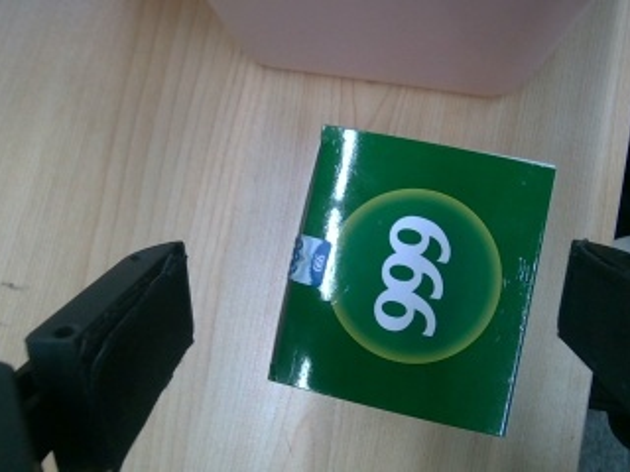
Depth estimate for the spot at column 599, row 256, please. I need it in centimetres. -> 8.2
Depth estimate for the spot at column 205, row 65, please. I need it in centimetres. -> 23.1
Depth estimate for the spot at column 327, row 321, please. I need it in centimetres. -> 13.5
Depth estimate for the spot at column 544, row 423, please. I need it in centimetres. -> 19.3
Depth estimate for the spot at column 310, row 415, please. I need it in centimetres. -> 21.0
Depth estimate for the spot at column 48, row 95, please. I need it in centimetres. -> 24.3
